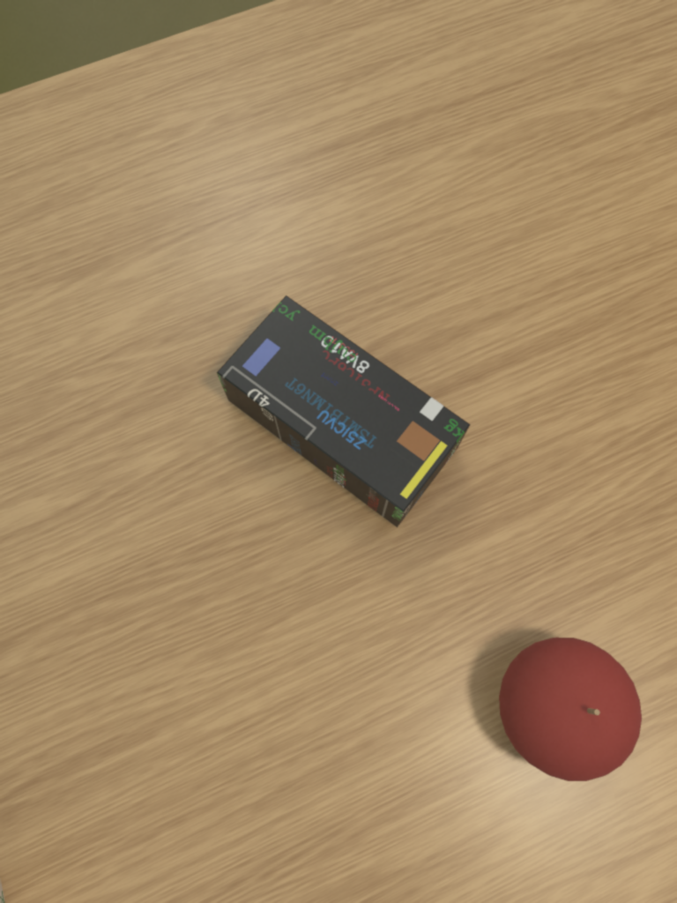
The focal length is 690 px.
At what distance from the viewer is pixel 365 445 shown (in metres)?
0.39

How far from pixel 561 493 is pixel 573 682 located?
0.13 metres

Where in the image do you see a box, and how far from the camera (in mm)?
(342, 409), 396 mm

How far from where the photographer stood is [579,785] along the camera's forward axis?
38.0 centimetres

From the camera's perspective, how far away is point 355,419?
39.4 cm

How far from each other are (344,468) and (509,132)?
0.992 feet

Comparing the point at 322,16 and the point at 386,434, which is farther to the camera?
the point at 322,16

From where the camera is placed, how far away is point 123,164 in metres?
0.50

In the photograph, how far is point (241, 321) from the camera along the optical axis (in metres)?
0.47

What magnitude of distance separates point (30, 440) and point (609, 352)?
0.38 metres

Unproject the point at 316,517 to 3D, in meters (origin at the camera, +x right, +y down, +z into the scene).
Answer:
(-0.013, 0.041, 0.425)

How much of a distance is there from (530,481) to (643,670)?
4.97 inches

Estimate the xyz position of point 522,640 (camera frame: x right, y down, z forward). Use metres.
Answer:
(0.108, 0.111, 0.403)

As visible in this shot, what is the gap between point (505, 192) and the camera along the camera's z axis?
495 mm

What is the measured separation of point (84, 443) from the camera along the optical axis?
1.442ft

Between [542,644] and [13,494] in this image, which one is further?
[13,494]

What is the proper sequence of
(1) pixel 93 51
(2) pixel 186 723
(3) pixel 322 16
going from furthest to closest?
(1) pixel 93 51 → (3) pixel 322 16 → (2) pixel 186 723

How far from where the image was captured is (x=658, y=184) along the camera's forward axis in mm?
496
